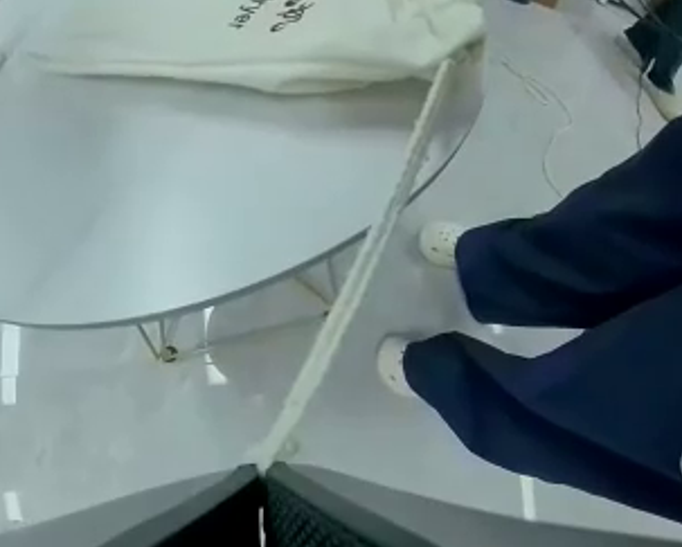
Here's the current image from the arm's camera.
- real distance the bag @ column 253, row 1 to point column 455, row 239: 75 cm
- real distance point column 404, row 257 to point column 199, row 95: 77 cm
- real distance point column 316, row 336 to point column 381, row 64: 67 cm
